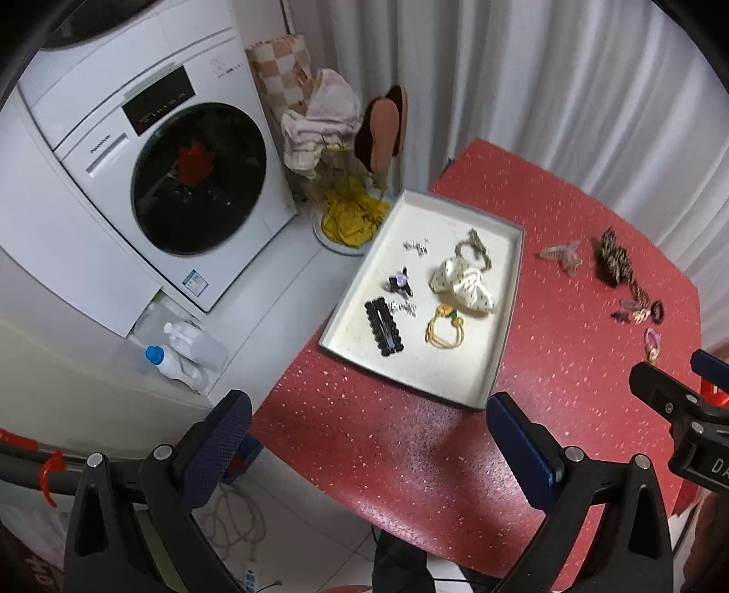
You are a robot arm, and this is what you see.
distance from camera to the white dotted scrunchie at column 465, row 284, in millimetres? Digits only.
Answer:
321
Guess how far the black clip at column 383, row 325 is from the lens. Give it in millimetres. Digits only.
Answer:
356
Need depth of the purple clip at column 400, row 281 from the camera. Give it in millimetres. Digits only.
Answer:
362
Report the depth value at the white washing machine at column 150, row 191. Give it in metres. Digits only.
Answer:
0.532
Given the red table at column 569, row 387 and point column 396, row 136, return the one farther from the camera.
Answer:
point column 396, row 136
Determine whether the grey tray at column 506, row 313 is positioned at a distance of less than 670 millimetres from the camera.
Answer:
Yep.
